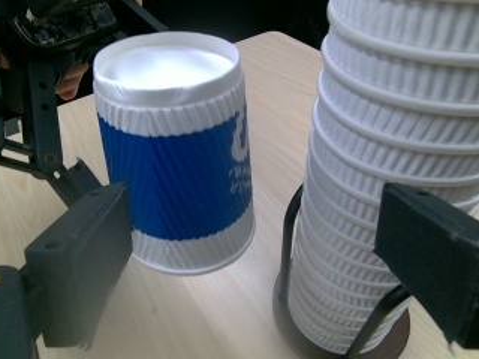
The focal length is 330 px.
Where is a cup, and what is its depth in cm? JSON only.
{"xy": [169, 99], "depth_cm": 10.5}
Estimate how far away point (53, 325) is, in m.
0.07
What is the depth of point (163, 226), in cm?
13.7
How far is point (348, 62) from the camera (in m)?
0.11
